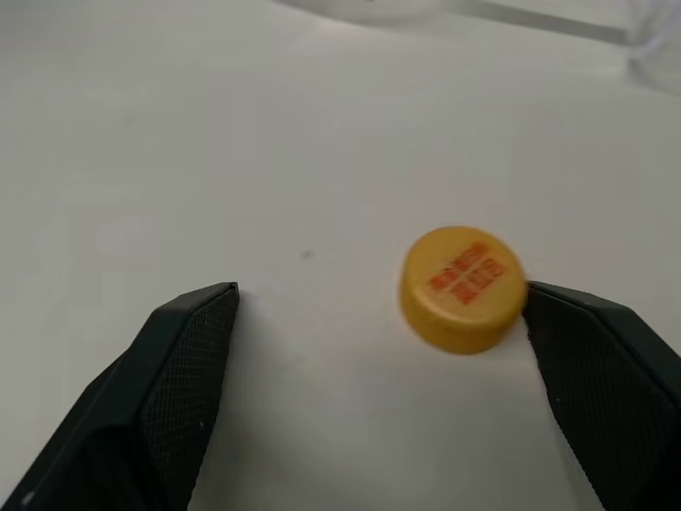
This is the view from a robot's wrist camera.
* **pixel (434, 303) depth (from camera):** 3.6 in
* **measured distance pixel (150, 369) to pixel (294, 402):** 1.5 in
* **pixel (85, 394)–pixel (334, 360) distance:** 2.1 in
* **nearer of pixel (241, 419) and pixel (150, 369):** pixel (150, 369)
* **pixel (334, 360) to pixel (85, 394) depth separation:** 1.5 in
